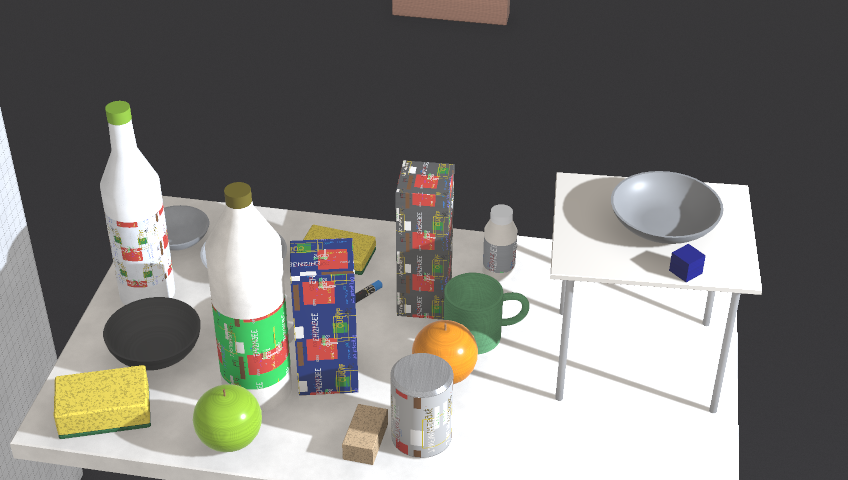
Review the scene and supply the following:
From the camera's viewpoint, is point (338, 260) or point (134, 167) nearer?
point (338, 260)

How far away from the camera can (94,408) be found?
1608 mm

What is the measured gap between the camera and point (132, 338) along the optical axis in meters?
1.75

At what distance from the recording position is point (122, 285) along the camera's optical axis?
1.79 metres

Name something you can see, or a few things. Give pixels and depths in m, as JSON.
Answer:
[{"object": "box", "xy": [365, 434], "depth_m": 1.594}, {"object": "bowl", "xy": [666, 206], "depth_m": 1.630}]

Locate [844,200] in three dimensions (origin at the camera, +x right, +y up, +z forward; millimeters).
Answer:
(997, 94, 3164)

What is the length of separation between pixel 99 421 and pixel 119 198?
28.4cm

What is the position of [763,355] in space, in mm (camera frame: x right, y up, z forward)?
(698, -237, 2743)

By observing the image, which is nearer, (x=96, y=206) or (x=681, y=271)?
(x=681, y=271)

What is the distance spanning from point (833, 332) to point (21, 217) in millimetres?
1665

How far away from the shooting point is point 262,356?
1.61m

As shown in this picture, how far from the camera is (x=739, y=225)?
1.61 m

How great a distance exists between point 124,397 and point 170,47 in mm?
2234

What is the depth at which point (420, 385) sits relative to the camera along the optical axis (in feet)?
5.07

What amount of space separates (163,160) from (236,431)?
5.951 ft

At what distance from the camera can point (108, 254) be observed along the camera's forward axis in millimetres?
2990

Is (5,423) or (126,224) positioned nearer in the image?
(126,224)

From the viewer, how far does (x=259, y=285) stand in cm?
153.9
